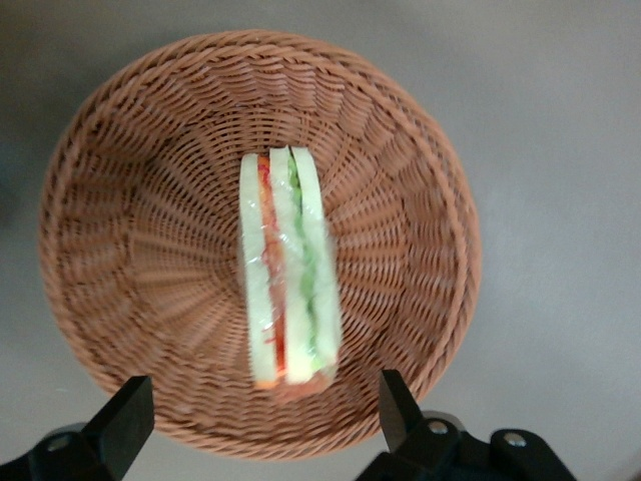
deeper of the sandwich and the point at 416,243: The point at 416,243.
